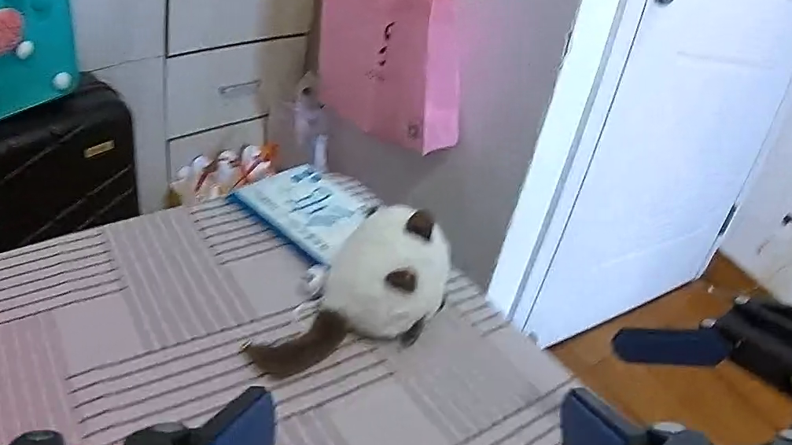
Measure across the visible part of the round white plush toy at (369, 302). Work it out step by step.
Real span ≈ 11.3 cm
Endpoints: (309, 367), (438, 228)
Apparent span = √((438 - 309)² + (367 - 228)²) = 190 px
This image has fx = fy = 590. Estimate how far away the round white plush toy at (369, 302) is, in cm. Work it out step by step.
Depth = focal length · real span / apparent span = 590 · 11.3 / 190 = 35.1 cm
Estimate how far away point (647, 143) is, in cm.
103.1
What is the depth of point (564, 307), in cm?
123.8
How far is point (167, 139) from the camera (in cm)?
113.7
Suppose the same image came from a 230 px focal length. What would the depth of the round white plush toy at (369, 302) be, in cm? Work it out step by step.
Depth = focal length · real span / apparent span = 230 · 11.3 / 190 = 13.7 cm
